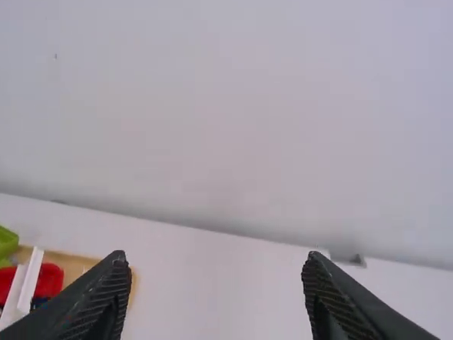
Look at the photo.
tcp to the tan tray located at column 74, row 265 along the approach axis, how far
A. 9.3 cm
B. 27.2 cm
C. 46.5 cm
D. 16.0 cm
B

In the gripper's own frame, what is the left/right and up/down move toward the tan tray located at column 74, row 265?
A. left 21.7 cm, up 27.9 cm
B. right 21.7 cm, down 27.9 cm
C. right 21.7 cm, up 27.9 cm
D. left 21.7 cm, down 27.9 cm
D

